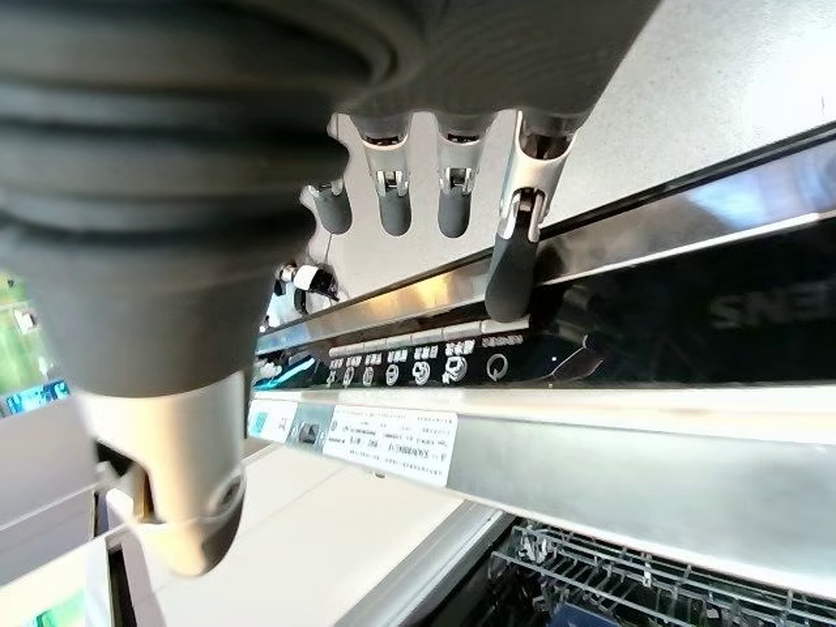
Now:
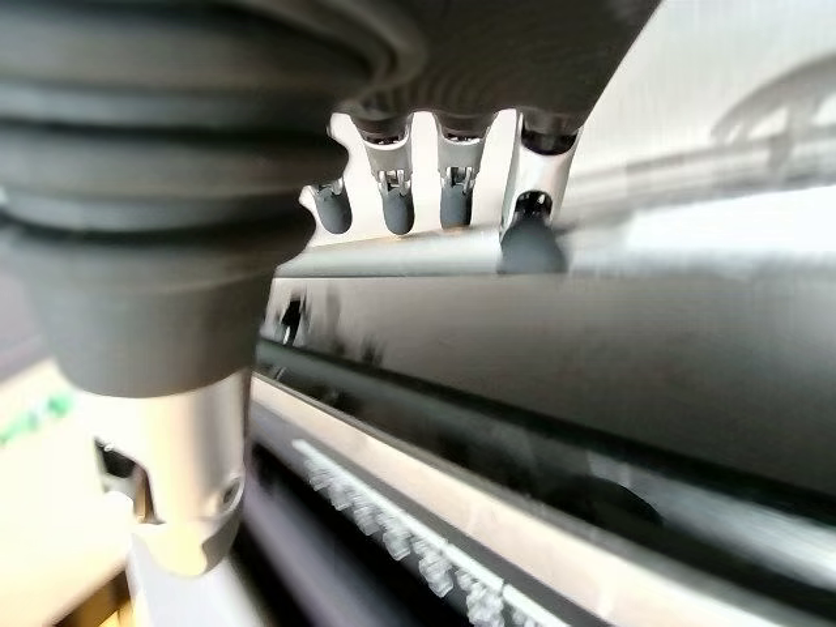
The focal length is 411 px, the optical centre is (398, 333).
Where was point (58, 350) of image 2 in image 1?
on the gripper
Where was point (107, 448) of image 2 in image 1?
on the gripper
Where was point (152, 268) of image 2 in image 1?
on the gripper
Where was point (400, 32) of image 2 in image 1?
on the gripper
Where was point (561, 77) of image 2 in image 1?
on the gripper
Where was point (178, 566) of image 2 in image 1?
on the gripper
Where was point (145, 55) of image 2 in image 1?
on the gripper
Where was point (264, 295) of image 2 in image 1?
on the gripper
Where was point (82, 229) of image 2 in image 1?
on the gripper
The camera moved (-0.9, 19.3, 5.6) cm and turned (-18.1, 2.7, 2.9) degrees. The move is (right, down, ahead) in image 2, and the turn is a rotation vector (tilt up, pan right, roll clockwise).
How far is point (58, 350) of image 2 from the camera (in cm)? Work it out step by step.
Match in image 1: it moves with the camera, so can't triangulate
Depth by eye ≈ 5.9 cm
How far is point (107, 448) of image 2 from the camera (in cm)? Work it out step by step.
Match in image 1: it moves with the camera, so can't triangulate
Depth by eye ≈ 7.2 cm
